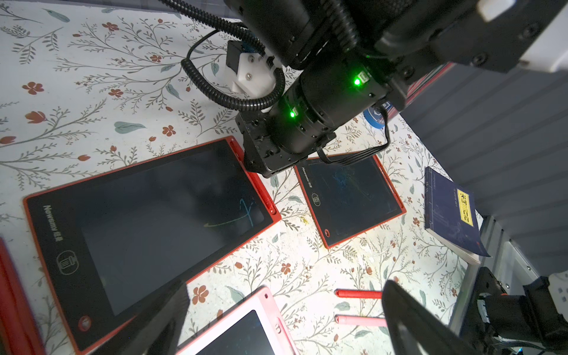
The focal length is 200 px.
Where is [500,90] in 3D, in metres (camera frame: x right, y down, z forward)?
(0.517, -0.193, 0.474)

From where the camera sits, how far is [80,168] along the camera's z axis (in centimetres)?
21.4

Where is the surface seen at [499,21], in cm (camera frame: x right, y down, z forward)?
(8.2, -5.5, 7.5)

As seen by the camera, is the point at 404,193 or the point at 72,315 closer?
the point at 72,315

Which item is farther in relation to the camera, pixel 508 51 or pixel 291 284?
pixel 291 284

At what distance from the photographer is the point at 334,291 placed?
273mm

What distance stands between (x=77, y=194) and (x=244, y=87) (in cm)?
19.8

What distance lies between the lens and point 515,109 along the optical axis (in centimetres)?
46.6

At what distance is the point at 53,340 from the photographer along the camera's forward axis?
0.517ft

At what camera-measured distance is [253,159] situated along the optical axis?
19.6 cm

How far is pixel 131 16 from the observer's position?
1.087 feet

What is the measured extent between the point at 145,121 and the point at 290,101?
216 millimetres

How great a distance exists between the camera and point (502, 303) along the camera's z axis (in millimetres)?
343

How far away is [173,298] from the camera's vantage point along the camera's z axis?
0.083 metres

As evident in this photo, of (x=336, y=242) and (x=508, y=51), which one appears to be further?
(x=336, y=242)

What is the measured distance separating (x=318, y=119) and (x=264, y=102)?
54 mm

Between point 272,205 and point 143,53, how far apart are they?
0.979 ft

